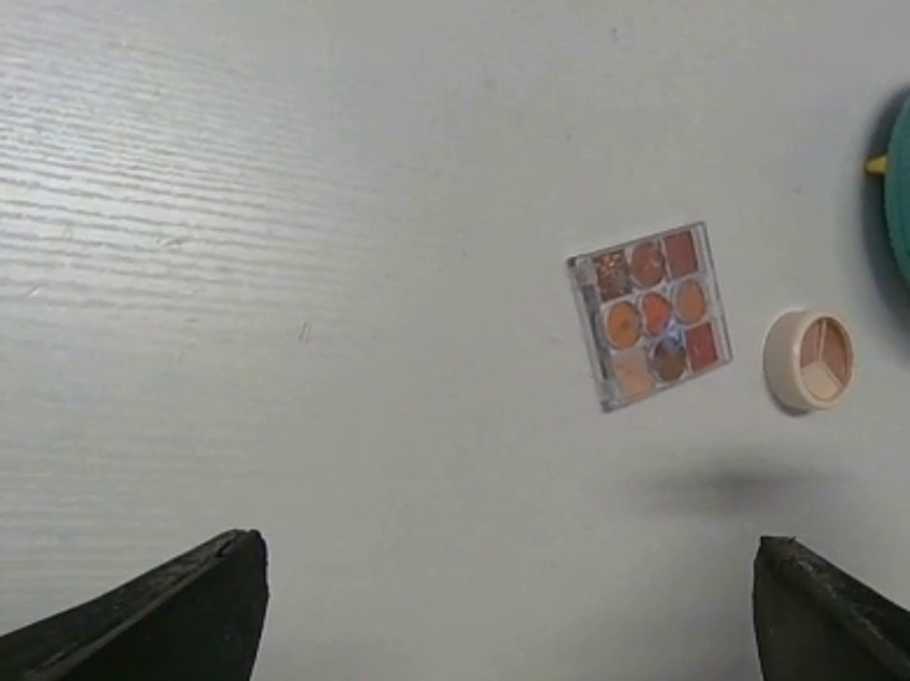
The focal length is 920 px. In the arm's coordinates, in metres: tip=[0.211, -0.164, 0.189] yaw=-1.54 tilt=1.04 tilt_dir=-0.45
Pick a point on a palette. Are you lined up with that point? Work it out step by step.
Palette: at (645, 292)
Going straight down, the gripper lands at: (182, 499)
Offset right in the picture ≈ 0.191 m
Offset up in the picture ≈ 0.082 m
Picture right, in the arm's axes = (cos(yaw), sin(yaw)) = (cos(-1.54), sin(-1.54)) = (0.031, -1.000)
Picture up, in the arm's axes = (-sin(yaw), cos(yaw)) = (1.000, 0.031)
Move = offset right · picture right + offset up · picture up = 0.191 · (0.031, -1.000) + 0.082 · (1.000, 0.031) = (0.088, -0.188) m
Target = tip + move = (0.211, -0.164) + (0.088, -0.188) = (0.299, -0.352) m
Length of the move = √(0.088² + (-0.188)²) = 0.208 m
Lined up (within 0.02 m)? 0.208 ≥ 0.02, so no
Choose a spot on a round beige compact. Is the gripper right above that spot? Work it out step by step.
Round beige compact: at (806, 350)
Going straight down, the gripper lands at: (182, 499)
Offset right in the picture ≈ 0.285 m
Offset up in the picture ≈ 0.062 m
Picture right, in the arm's axes = (cos(yaw), sin(yaw)) = (cos(-1.54), sin(-1.54)) = (0.031, -1.000)
Picture up, in the arm's axes = (-sin(yaw), cos(yaw)) = (1.000, 0.031)
Move = offset right · picture right + offset up · picture up = 0.285 · (0.031, -1.000) + 0.062 · (1.000, 0.031) = (0.071, -0.283) m
Target = tip + move = (0.211, -0.164) + (0.071, -0.283) = (0.282, -0.447) m
Length of the move = √(0.071² + (-0.283)²) = 0.292 m
Lined up (within 0.02 m)? 0.292 ≥ 0.02, so no
